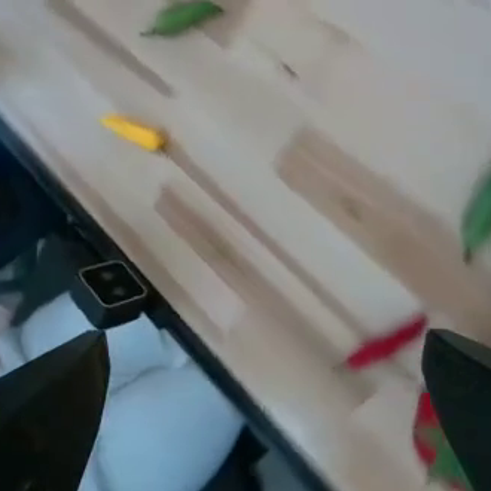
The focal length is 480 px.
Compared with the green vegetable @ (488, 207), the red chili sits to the left in the photo.
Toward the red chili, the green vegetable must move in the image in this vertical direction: down.
